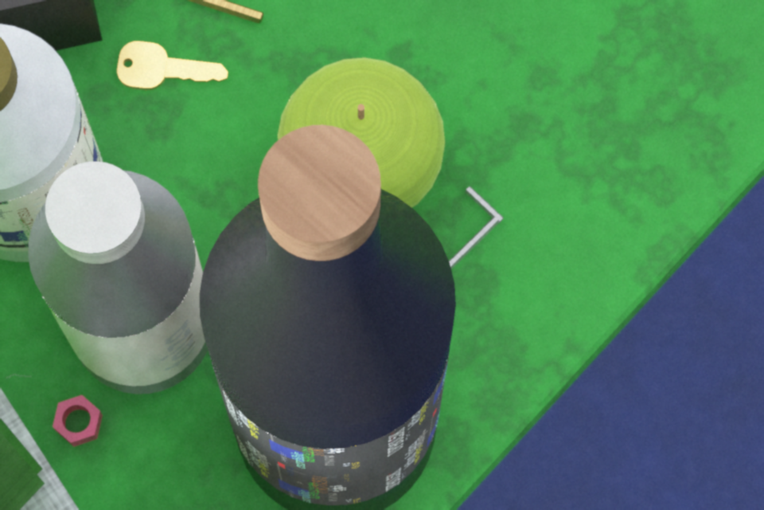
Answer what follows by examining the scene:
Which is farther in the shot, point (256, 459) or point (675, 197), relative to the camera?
point (675, 197)

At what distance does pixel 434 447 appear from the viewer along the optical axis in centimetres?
81.5

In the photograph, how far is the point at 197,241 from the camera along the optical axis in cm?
83.6

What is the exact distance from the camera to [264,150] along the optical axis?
33.30 inches

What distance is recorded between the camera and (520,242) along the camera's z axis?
0.84 metres

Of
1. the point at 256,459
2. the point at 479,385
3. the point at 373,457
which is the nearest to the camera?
the point at 373,457

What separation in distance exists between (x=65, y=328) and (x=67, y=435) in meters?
0.07

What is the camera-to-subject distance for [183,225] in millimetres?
722

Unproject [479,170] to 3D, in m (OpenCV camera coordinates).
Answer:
(0.038, -0.033, 0.844)

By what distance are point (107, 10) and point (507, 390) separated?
22.0 centimetres

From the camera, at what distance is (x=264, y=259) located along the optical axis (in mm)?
589

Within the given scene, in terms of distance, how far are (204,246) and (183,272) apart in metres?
0.12

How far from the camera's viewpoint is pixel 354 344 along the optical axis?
0.60 metres

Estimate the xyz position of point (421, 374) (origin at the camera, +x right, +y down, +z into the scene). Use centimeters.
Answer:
(1.1, 3.5, 62.8)

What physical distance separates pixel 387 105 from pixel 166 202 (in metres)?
0.11

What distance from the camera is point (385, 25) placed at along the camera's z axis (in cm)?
86.0

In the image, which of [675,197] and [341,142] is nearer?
[341,142]
